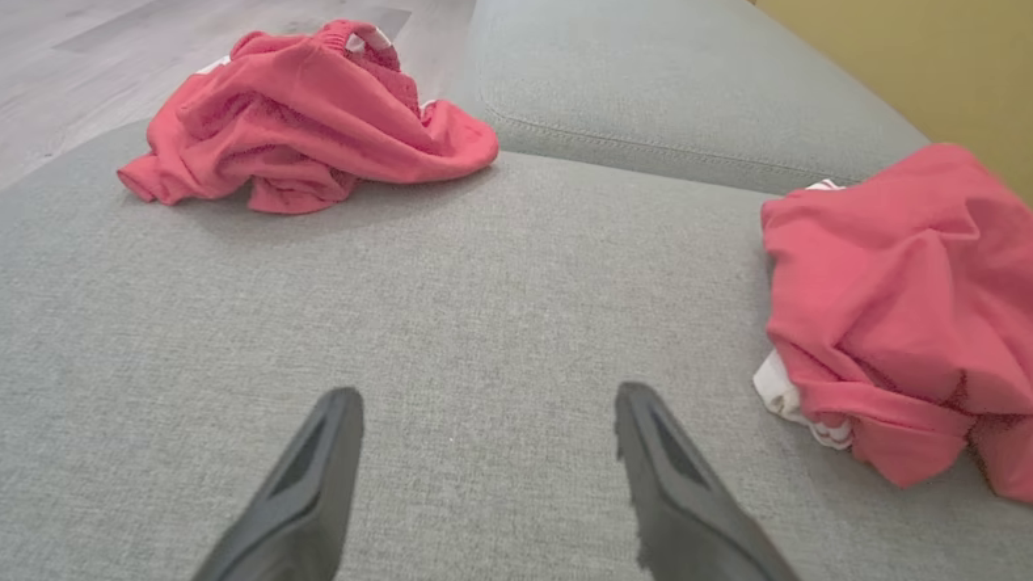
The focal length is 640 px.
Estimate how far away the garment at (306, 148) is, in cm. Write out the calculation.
Actual size ≈ 8.0 cm
Opposite edges: (292, 36), (314, 210)
Apparent size = √((314 − 292)² + (210 − 36)²) = 175 px
Depth = focal length × actual size ÷ apparent size = 640 × 8.0 ÷ 175 = 29.3 cm
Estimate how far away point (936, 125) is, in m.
0.778
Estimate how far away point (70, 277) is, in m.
0.266
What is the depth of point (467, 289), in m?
0.283
